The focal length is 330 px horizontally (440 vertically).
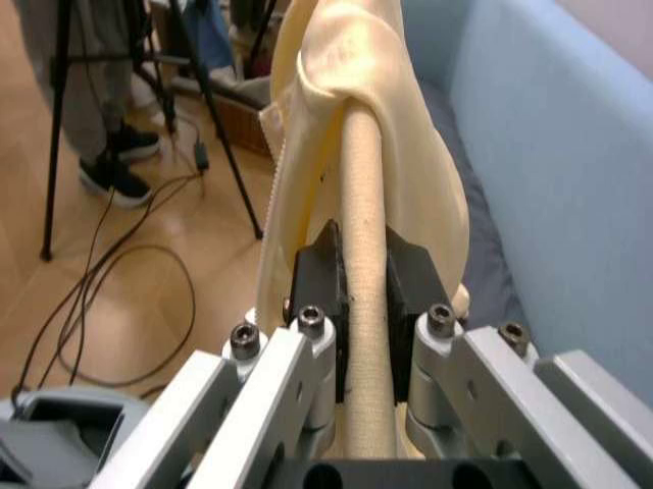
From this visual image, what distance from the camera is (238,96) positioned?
1.49 m

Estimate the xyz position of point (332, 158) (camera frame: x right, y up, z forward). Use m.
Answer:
(0.004, 0.029, 0.149)

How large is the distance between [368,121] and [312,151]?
0.03 metres

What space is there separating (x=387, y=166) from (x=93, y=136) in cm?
136.5

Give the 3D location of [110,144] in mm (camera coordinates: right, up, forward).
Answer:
(-829, 296, 1294)

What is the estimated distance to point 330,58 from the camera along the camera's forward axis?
0.484ft

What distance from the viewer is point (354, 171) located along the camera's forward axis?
128 millimetres

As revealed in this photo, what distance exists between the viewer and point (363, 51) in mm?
147

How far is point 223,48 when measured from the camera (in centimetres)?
159.6

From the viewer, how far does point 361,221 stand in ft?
0.39

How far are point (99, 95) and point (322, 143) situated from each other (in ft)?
4.30

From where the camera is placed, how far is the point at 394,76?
146 millimetres

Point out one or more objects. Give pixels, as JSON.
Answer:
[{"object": "hanger", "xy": [362, 194]}]

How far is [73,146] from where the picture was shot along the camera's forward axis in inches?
46.48
